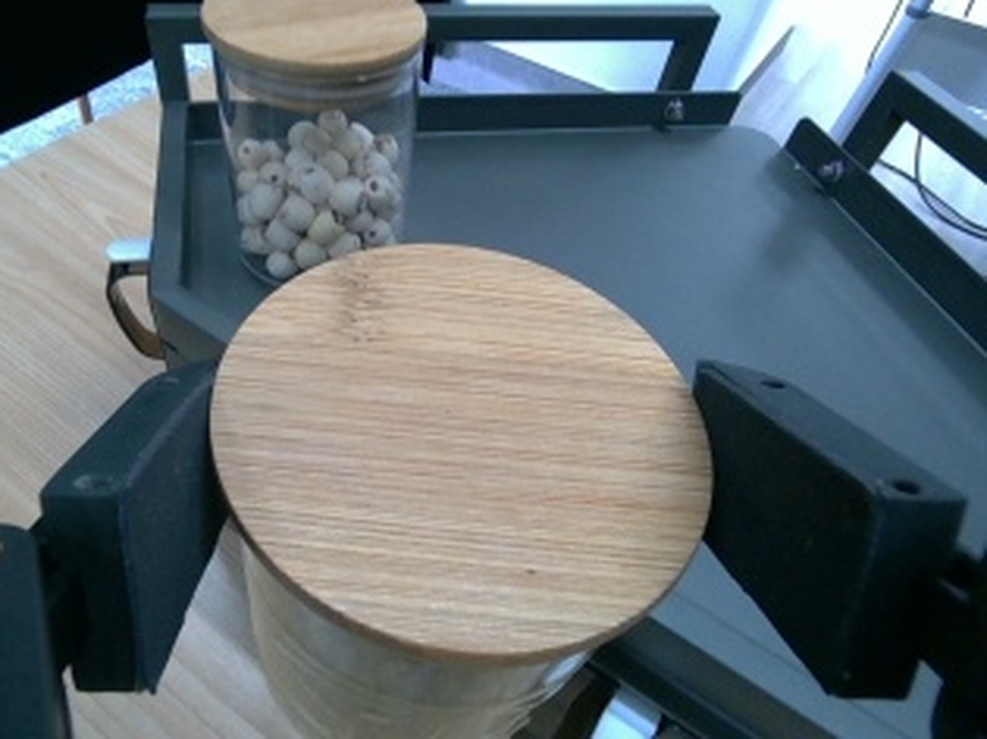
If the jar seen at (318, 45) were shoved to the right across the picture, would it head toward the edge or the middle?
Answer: The middle.
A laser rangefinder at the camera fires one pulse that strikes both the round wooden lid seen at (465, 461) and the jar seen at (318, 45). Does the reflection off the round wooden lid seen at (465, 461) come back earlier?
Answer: Yes.
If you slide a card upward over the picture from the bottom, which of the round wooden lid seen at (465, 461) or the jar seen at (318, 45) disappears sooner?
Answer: The round wooden lid.
